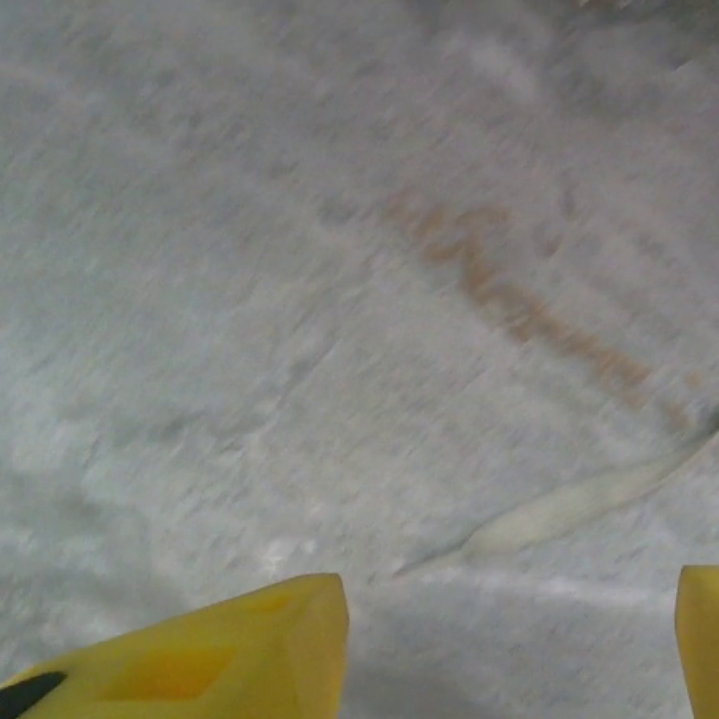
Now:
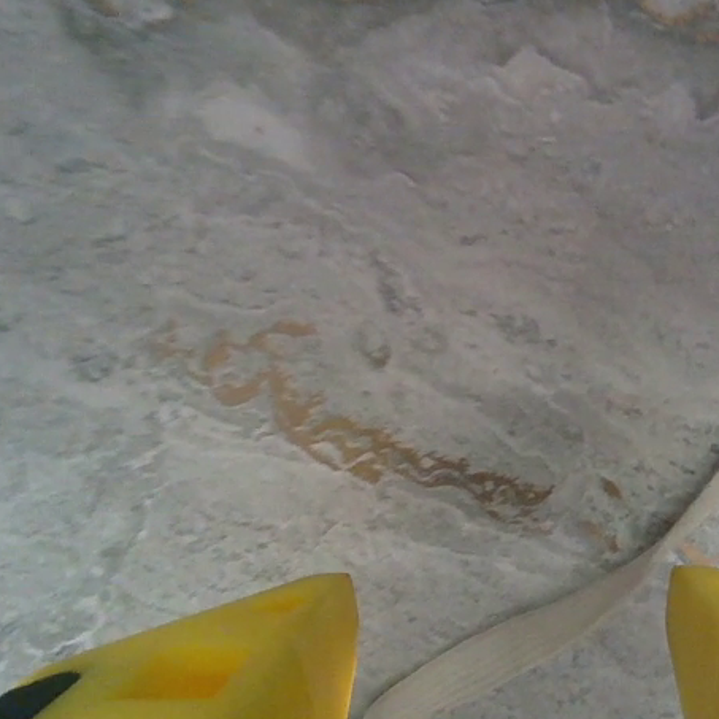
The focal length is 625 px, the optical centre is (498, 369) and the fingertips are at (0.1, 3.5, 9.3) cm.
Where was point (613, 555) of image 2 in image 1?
[683, 434]
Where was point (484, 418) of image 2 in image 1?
[614, 307]
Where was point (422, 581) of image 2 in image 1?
[540, 429]
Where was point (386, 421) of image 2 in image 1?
[543, 295]
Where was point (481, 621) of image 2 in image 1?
[577, 471]
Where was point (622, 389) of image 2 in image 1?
[712, 305]
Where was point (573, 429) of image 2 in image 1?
[673, 329]
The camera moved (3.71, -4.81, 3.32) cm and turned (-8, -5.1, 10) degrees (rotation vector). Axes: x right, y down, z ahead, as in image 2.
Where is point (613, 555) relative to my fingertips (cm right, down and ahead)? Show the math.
Same point in image 1: (683, 434)
Lens distortion: small
Without the rotation = (683, 434) rotated by (8, 5.1, -10) degrees = (746, 308)
Disparity in y = 308 − 555 = -247 px
Pixels from centre = 308 − 369 = -61 px
Depth = (focal length × move down − pixels from centre × move ahead) ÷ disparity = (625 × (-4.81) − (-61) × 3.32) ÷ (-247) = (-3006.25 − (-202.52)) ÷ (-247) = -2803.73 ÷ (-247) = 11.4 cm
Right of the camera = (x − centre x) × depth ÷ focal length = (613 − 498) × 11.4 ÷ 625 = 2.1 cm
Down from the camera = (y − centre y) × depth ÷ focal length = (555 − 369) × 11.4 ÷ 625 = 3.4 cm
From the fingertips = (right, down, depth) − fingertips = (2.1, 3.4, 11.4) − (0.1, 3.5, 9.3) = (2.0, -0.1, 2.1) cm
Between the fingers? no
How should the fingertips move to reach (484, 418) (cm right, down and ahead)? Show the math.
Same point in image 1: (614, 307)
Lens distortion: small
Without the rotation = (614, 307) rotated by (8, 5.1, -10) degrees = (655, 190)
Disparity in y = 190 − 418 = -228 px
Pixels from centre = 190 − 369 = -179 px
Depth = (focal length × move down − pixels from centre × move ahead) ÷ disparity = (625 × (-4.81) − (-179) × 3.32) ÷ (-228) = (-3006.25 − (-594.28)) ÷ (-228) = -2411.97 ÷ (-228) = 10.6 cm
Right of the camera = (x − centre x) × depth ÷ focal length = (484 − 498) × 10.6 ÷ 625 = -0.2 cm
Down from the camera = (y − centre y) × depth ÷ focal length = (418 − 369) × 10.6 ÷ 625 = 0.8 cm
From the fingertips = (right, down, depth) − fingertips = (-0.2, 0.8, 10.6) − (0.1, 3.5, 9.3) = (-0.3, -2.7, 1.3) cm
Between the fingers? no
